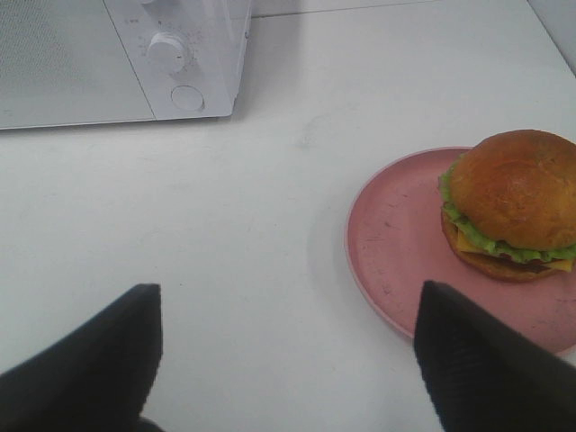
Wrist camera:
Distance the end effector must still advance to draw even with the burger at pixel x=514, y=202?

~183 mm

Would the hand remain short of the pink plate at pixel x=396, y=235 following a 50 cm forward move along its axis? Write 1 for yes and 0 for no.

0

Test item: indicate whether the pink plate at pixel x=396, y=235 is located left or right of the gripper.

Right

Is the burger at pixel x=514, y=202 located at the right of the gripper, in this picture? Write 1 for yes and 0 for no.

1

